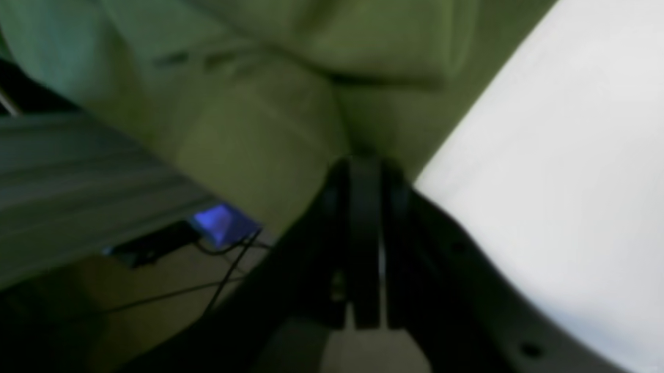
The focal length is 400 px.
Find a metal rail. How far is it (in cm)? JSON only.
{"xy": [17, 164], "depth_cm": 17.9}
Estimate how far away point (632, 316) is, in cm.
15.6
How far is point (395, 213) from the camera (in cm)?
9.3
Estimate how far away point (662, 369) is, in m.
0.16
